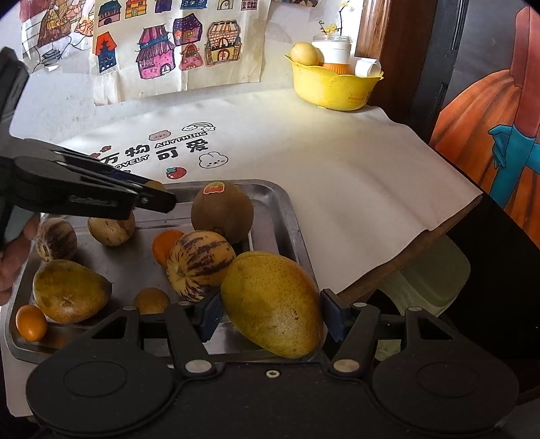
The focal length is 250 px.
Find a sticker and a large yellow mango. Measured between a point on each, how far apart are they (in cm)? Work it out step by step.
Sticker: pixel (214, 188), depth ≈ 21.2 cm
Large yellow mango: pixel (273, 304), depth ≈ 11.2 cm
Offset across the image ≈ 8.7 cm
Depth offset = 21.2 − 11.2 = 10.0 cm
Distance = √(offset across the image² + depth offset²) = √(8.7² + 10.0²) = 13.3 cm
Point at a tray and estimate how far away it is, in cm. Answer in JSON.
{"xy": [273, 203], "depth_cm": 26.6}
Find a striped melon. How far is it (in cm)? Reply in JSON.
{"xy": [199, 262], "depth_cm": 16.8}
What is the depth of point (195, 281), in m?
0.167
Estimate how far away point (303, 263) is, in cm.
20.5
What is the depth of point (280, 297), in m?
0.113
